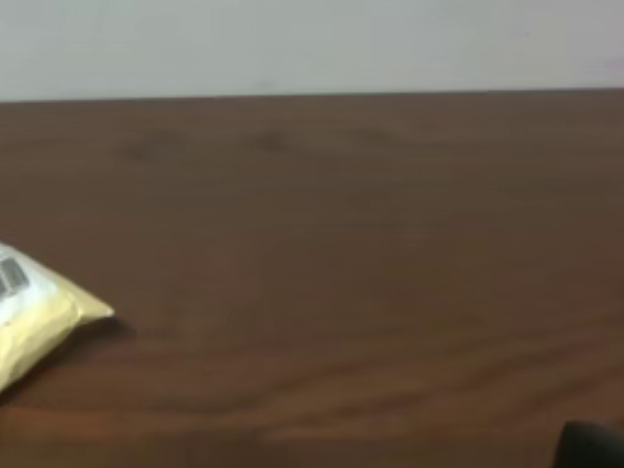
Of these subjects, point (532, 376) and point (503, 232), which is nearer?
point (532, 376)

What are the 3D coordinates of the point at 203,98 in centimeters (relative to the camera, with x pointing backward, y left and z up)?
(-60.2, 8.4, 10.3)

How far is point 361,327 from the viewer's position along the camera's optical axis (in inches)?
15.17

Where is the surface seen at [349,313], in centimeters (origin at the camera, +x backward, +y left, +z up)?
(-39.4, -1.6, -3.8)

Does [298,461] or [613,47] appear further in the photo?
[613,47]

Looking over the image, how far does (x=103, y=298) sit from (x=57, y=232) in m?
0.068

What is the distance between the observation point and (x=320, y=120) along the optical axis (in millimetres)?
580

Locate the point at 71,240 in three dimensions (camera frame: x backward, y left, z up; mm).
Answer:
(-424, 133, -4)

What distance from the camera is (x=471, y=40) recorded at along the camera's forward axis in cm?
62.9

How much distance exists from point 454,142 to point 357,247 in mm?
154

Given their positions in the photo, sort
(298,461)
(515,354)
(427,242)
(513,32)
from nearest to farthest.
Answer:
(298,461), (515,354), (427,242), (513,32)

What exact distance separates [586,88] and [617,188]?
0.549ft

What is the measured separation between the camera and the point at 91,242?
1.388 ft

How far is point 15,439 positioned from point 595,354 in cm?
25.5

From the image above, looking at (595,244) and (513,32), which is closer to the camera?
(595,244)

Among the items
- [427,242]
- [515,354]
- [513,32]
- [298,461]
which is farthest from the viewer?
[513,32]

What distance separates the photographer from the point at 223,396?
0.336 meters

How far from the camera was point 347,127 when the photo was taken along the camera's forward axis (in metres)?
0.570

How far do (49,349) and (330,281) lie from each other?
150 mm

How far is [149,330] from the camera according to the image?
0.366m

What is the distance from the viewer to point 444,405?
0.347 meters

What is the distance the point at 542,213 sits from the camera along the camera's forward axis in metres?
0.491
